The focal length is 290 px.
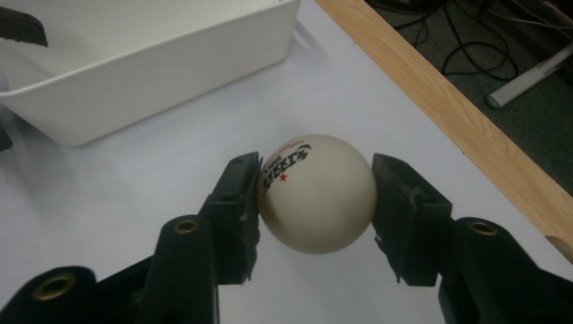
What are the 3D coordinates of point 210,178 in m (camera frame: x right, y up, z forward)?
(-0.076, -0.017, 0.293)

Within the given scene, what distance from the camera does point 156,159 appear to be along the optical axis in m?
0.293

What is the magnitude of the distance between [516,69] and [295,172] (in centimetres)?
171.4

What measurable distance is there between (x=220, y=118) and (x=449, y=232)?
0.283 metres

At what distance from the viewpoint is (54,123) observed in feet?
0.784

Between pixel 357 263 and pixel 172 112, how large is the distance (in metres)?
0.246

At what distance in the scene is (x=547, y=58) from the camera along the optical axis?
1294 mm

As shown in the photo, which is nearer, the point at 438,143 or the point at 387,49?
the point at 438,143

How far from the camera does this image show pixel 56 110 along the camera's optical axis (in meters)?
0.228

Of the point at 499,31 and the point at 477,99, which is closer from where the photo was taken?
the point at 477,99

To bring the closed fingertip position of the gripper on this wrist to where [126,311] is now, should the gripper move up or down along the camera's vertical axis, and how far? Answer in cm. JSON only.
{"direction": "down", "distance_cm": 2.6}

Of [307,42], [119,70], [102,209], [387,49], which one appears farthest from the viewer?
[387,49]

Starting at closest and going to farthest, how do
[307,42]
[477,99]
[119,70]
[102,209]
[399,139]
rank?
[119,70] → [102,209] → [399,139] → [307,42] → [477,99]

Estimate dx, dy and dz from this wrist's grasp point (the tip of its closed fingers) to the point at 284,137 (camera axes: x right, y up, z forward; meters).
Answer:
(-0.010, 0.034, 0.212)

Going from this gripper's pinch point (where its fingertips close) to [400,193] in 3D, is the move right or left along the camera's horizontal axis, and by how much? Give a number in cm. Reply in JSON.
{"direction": "right", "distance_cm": 2.2}

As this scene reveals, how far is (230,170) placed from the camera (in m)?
0.094

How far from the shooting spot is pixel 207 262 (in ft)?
0.192

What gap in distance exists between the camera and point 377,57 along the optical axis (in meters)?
0.422

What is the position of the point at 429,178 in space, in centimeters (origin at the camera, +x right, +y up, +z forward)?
(16.1, -1.9, 32.9)

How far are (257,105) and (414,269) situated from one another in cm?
28.3

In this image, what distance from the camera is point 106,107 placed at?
0.256m

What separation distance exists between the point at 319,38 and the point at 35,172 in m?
0.352

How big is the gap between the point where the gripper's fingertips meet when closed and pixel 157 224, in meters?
0.207

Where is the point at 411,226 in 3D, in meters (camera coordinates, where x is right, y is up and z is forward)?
(0.031, -0.016, 0.073)

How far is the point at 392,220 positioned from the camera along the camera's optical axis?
8.4 cm

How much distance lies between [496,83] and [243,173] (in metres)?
1.583
